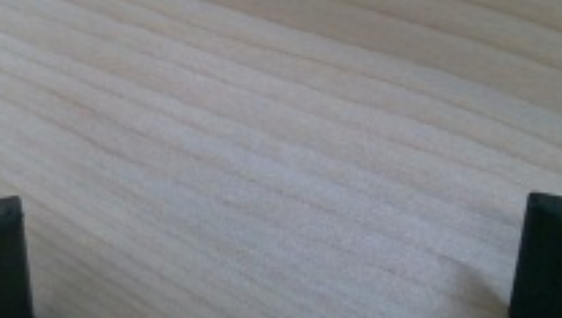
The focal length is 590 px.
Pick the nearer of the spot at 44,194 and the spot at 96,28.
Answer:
The spot at 44,194
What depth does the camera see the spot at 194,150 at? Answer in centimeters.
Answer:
Approximately 11.7 cm
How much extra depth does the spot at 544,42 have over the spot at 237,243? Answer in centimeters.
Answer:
Approximately 3.2 cm
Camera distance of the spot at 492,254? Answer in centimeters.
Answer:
Approximately 11.2 cm
